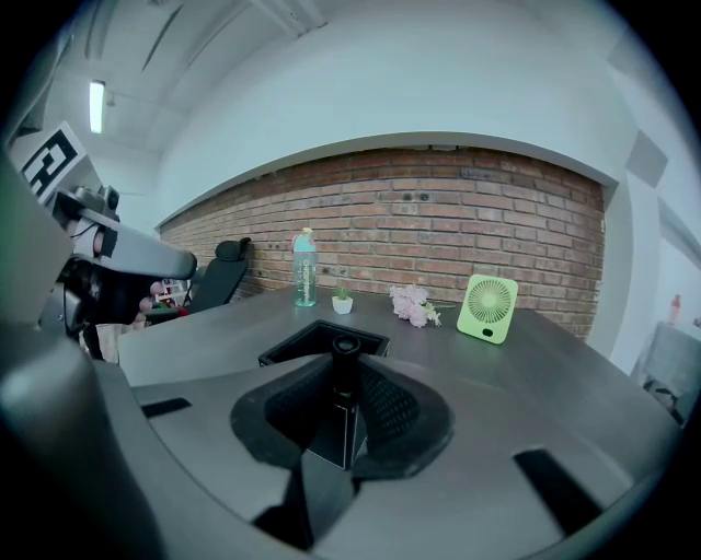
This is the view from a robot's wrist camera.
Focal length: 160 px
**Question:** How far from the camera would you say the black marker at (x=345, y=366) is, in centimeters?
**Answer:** Roughly 9.8 centimeters from the viewpoint.

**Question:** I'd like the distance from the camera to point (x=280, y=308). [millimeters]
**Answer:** Around 539 millimeters.

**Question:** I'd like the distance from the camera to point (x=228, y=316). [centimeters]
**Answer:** 43.9 centimeters, roughly.

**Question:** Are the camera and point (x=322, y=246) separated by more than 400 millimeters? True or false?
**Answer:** True.

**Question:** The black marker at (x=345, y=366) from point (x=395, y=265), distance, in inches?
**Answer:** ~26.0 inches

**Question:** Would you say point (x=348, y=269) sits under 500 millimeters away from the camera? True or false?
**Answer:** False.

